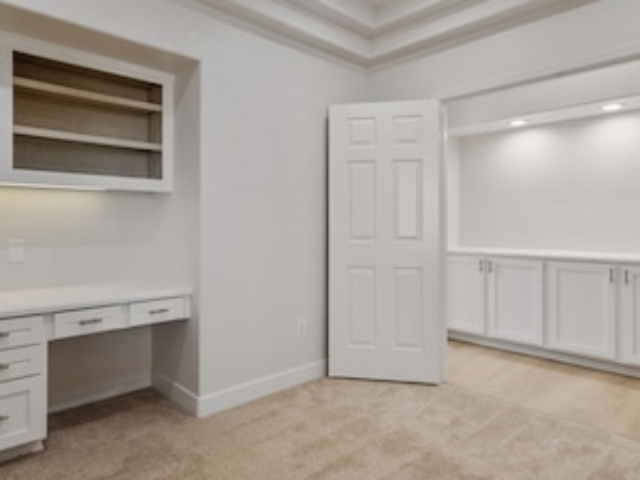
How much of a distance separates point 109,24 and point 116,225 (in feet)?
4.29

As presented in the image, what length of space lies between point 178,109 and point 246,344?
66.1 inches

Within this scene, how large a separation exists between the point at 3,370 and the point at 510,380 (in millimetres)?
3490

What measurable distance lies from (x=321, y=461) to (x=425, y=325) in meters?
1.52

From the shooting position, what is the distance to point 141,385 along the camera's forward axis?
332 centimetres

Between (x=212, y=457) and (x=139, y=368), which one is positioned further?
(x=139, y=368)

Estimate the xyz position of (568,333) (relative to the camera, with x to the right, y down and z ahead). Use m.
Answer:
(2.11, 0.80, 4.28)

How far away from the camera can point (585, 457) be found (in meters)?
2.61

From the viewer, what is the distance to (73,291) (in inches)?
108

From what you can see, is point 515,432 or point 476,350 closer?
point 515,432

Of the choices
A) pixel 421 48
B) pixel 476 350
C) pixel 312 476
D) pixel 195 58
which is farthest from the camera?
pixel 476 350

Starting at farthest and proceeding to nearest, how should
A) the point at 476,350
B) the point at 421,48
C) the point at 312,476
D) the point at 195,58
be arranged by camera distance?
the point at 476,350 > the point at 421,48 > the point at 195,58 > the point at 312,476

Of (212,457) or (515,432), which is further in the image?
(515,432)

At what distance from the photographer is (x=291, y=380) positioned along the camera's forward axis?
3490 millimetres

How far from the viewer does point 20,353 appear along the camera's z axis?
7.31ft

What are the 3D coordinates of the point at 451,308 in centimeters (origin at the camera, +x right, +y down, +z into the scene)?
(132, 70, 504)

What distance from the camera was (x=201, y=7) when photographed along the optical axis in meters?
2.86

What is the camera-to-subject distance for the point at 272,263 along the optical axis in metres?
3.38

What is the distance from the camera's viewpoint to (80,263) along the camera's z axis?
2.94 meters

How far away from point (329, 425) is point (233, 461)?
2.23 feet

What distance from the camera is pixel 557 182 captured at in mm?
4850

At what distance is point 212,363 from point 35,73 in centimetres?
213

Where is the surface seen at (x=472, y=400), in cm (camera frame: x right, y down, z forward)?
(102, 110, 336)
